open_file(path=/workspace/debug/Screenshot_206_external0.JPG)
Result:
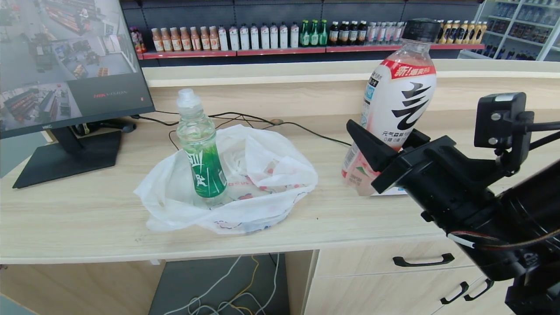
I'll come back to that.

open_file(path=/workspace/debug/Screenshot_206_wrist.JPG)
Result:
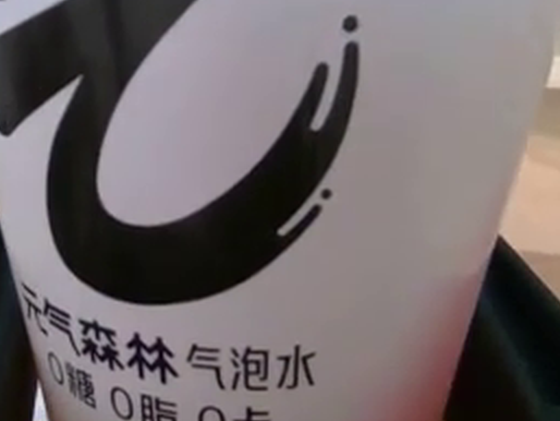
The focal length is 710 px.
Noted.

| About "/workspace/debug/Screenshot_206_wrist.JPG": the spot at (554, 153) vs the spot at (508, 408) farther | The spot at (554, 153) |
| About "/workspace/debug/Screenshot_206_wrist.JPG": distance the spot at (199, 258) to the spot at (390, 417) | 32mm |
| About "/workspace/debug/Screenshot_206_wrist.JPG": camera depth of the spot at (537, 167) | 552mm |
